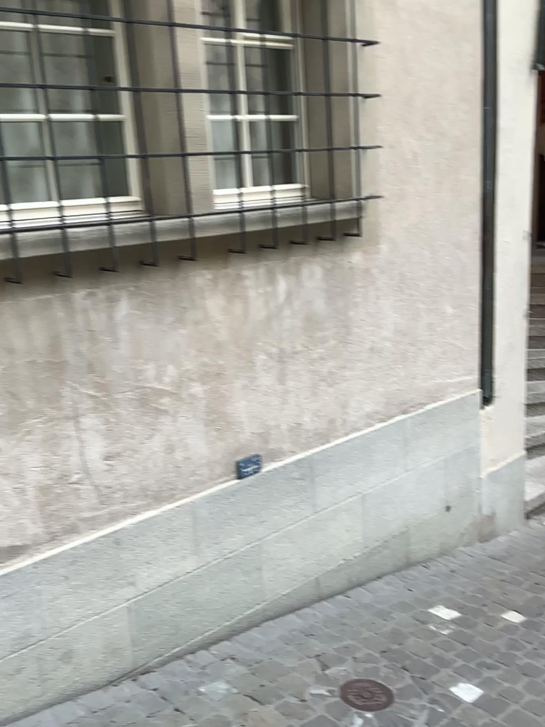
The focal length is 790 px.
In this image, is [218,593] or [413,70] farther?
[413,70]

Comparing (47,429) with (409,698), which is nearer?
(47,429)

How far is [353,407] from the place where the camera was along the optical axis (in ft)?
11.2

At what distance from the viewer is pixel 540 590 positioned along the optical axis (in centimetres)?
362

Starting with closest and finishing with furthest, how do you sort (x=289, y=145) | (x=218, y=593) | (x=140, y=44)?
(x=140, y=44) < (x=218, y=593) < (x=289, y=145)

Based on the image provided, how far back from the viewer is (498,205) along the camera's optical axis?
395cm

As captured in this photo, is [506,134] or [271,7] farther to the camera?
[506,134]

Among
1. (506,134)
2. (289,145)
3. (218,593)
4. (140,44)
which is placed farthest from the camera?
(506,134)

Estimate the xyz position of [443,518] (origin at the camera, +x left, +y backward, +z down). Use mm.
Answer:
(-856, -3968, 782)

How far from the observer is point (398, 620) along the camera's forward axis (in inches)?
127

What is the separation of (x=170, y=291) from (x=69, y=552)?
3.01ft

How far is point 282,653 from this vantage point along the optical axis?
2932 mm

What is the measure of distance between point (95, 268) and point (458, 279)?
196 centimetres

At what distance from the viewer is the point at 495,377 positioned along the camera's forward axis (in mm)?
4114

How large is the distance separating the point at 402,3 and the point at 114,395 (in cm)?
198

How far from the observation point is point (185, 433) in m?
2.82

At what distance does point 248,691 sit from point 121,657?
1.50 feet

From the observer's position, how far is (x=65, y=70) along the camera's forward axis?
239 cm

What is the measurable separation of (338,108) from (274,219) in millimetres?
573

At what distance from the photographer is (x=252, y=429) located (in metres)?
3.04

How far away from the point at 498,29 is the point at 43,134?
2327 mm

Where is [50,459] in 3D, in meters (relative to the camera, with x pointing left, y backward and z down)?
(0.69, -2.47, 0.30)

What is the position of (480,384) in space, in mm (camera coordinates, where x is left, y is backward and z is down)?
(-1082, -4121, 110)
